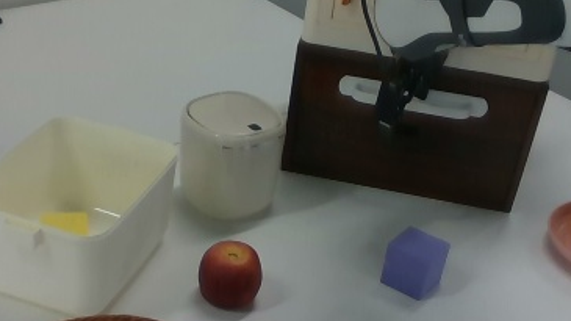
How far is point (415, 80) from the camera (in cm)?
121.3
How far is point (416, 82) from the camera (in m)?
1.212
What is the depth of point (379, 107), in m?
1.209
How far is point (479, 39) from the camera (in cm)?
90.4
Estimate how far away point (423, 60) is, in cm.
117.1
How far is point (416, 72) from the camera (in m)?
1.207
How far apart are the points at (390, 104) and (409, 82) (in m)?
0.037
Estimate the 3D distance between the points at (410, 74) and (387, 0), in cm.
21.8
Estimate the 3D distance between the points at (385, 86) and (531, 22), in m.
0.352
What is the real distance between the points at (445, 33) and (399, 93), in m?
0.245
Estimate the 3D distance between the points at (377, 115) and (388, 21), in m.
0.238
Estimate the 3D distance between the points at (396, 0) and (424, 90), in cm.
34.3
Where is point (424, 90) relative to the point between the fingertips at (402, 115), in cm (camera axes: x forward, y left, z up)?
0.8, -3.1, 3.5
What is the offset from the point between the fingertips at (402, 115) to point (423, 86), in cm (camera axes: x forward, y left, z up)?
0.6, -2.9, 3.9
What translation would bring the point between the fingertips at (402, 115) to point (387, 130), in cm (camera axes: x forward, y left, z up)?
-4.4, 2.8, -2.5
